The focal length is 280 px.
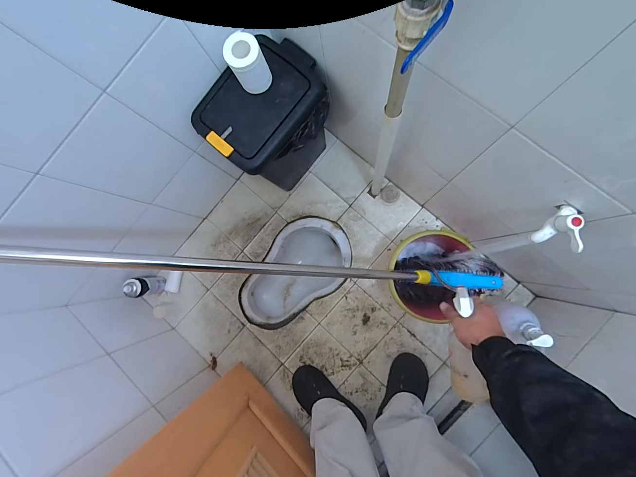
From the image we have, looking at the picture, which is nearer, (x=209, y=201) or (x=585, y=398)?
(x=585, y=398)

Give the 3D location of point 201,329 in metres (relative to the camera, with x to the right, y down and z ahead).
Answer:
(-0.443, 0.346, 1.085)

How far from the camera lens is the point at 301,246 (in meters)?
1.19

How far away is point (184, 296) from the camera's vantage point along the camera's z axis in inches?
43.14

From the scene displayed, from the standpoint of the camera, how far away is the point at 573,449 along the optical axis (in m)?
0.29

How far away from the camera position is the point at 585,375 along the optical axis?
0.64 meters

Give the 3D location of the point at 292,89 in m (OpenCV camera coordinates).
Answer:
(-0.060, -0.346, 0.662)

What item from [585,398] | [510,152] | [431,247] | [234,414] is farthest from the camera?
[431,247]

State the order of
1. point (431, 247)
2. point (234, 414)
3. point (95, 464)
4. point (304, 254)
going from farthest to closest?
point (304, 254) > point (431, 247) > point (234, 414) > point (95, 464)

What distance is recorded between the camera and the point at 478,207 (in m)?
0.73

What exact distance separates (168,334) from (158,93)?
2.551 ft

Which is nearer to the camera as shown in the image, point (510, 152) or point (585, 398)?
point (585, 398)

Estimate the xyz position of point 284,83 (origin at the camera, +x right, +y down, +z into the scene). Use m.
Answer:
(-0.077, -0.359, 0.662)

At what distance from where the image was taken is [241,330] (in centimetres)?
107.0

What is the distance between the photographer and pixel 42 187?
1.877ft

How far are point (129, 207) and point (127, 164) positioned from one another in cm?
13.4

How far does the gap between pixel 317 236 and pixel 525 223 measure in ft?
2.42

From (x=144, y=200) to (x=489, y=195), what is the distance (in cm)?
88.9

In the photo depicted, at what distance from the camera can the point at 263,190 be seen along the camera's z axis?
3.574 ft

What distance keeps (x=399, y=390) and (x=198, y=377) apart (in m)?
0.67

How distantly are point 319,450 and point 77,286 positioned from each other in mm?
857

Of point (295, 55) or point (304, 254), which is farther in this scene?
point (304, 254)

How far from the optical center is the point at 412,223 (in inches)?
39.47
